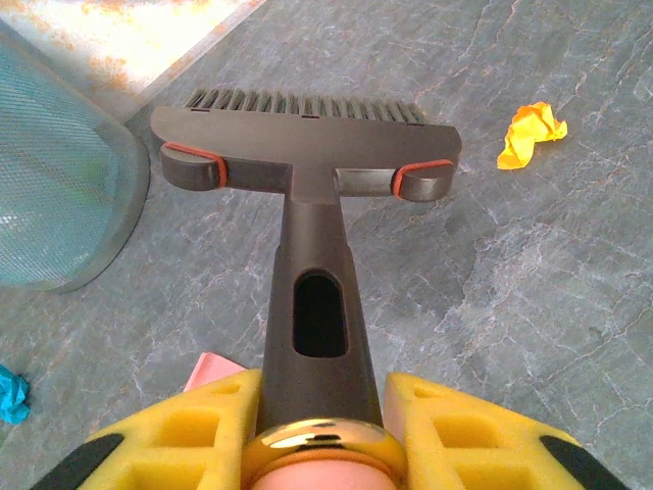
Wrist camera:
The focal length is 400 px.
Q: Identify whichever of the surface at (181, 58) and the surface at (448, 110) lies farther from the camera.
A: the surface at (181, 58)
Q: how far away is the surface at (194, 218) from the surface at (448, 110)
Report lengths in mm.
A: 253 mm
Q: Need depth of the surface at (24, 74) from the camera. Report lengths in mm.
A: 344 mm
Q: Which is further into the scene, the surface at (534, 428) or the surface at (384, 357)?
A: the surface at (384, 357)
